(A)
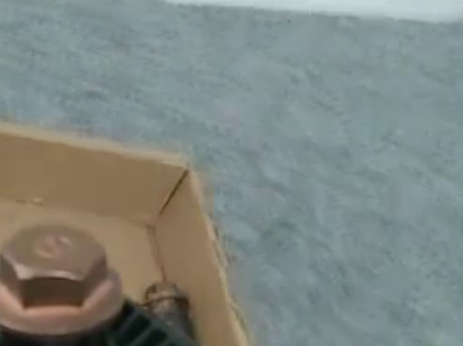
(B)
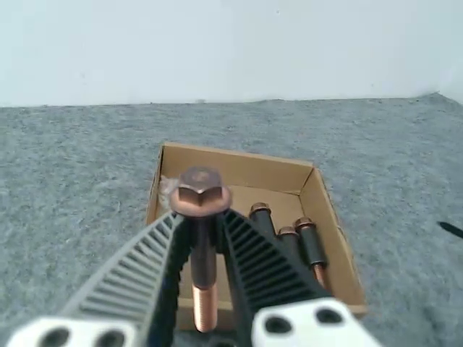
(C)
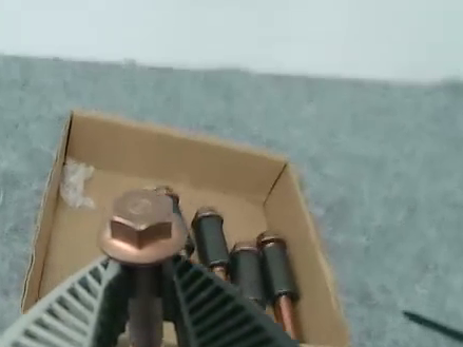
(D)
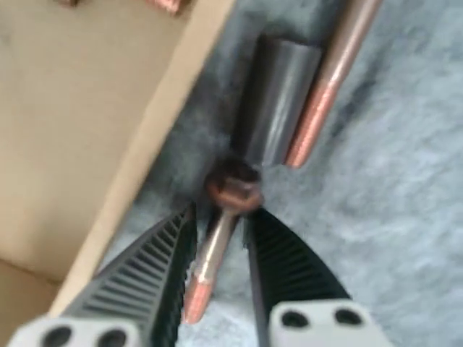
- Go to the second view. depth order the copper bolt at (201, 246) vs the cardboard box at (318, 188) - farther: the cardboard box
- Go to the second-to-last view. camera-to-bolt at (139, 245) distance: 10.7 cm
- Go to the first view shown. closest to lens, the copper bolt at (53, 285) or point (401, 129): the copper bolt at (53, 285)
